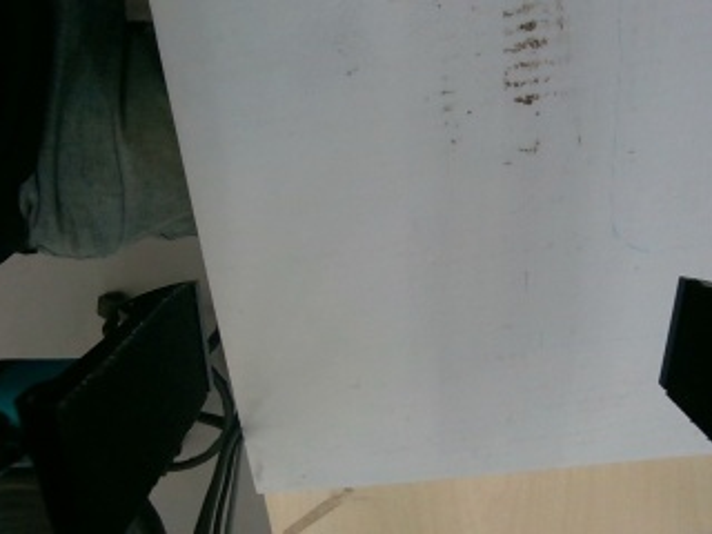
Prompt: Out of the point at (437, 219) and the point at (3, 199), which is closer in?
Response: The point at (437, 219)

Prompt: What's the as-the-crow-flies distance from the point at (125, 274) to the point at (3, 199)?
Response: 70.4 centimeters

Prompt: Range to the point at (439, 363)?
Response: 38.6 centimeters

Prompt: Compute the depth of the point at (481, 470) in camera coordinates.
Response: 41.9 centimeters

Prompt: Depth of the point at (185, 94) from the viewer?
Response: 32.8 centimeters

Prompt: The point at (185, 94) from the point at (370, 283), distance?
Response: 18.2 centimeters

